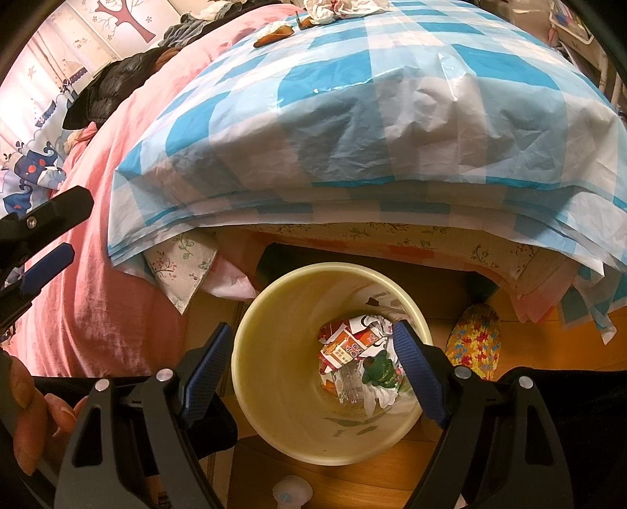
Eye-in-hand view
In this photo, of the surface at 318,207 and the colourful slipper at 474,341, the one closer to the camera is the surface at 318,207.
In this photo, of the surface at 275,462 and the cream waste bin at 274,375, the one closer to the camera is the cream waste bin at 274,375.
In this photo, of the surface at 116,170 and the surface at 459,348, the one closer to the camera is the surface at 116,170.
